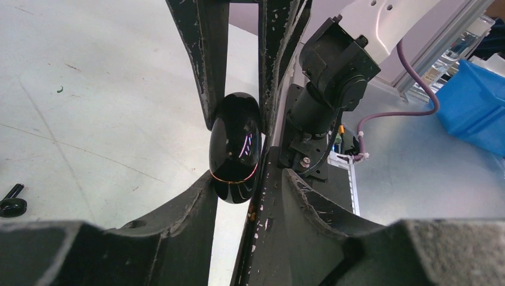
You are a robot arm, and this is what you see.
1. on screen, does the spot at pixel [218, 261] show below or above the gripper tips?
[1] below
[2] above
[1]
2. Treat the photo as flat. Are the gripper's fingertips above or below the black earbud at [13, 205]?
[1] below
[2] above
[2]
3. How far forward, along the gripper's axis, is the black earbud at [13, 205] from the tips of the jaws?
0.9 cm
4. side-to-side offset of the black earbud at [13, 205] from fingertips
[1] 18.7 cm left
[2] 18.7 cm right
[1]
